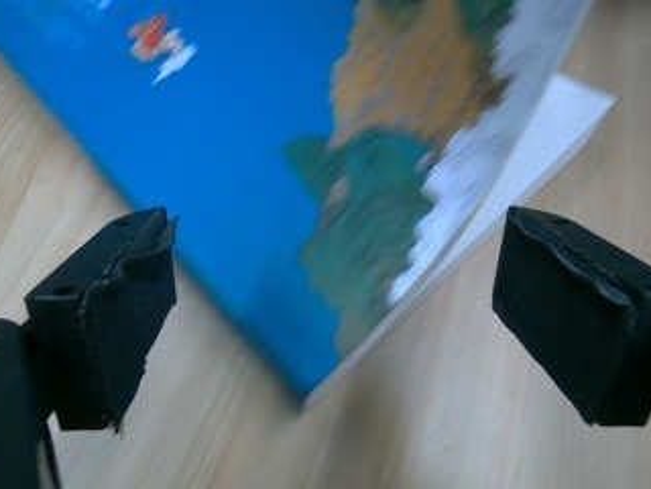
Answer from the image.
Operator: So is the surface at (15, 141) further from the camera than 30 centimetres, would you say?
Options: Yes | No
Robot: No
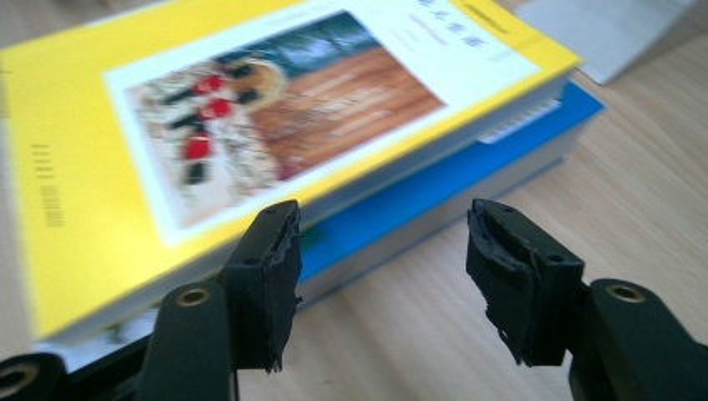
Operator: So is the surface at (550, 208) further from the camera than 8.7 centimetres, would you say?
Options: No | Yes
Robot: Yes
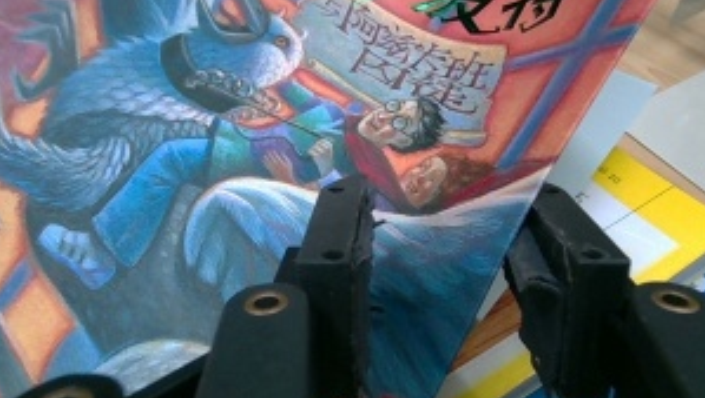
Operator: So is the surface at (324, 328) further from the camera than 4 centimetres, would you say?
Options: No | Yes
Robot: Yes
